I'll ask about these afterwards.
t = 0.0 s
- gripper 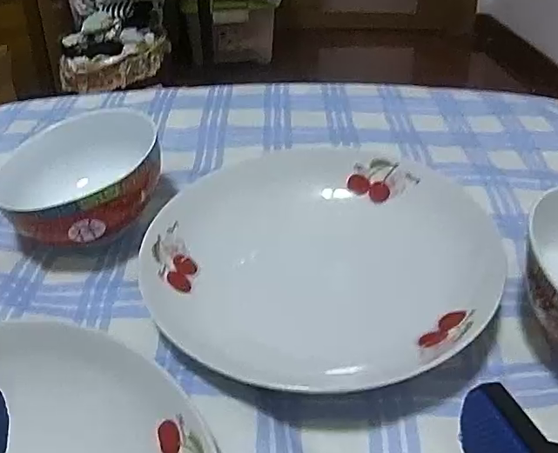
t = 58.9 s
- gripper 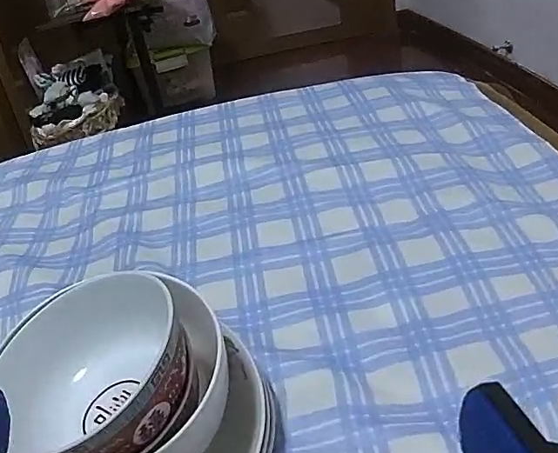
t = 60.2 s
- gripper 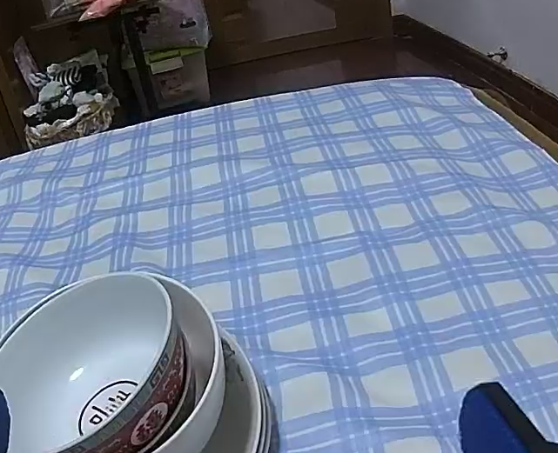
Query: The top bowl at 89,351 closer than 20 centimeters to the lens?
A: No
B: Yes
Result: A
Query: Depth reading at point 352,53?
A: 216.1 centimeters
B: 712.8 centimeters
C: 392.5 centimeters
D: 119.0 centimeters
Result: A
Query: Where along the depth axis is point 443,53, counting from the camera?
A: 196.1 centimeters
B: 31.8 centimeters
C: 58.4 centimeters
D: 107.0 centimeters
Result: A
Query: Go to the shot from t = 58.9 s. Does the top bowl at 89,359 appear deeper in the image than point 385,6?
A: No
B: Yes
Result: A
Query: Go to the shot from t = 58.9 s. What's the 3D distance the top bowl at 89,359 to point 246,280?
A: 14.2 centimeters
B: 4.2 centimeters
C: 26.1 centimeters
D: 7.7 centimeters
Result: A
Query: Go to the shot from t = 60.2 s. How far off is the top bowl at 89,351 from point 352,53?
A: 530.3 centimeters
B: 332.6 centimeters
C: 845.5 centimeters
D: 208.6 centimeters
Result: D
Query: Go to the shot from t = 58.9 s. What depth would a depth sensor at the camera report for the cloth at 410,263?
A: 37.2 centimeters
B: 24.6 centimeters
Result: A
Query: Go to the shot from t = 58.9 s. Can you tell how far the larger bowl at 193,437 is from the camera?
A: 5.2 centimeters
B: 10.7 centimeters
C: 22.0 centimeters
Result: C
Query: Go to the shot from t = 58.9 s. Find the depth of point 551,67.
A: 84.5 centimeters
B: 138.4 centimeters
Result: B
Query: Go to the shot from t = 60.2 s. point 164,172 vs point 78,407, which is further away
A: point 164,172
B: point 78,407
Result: A
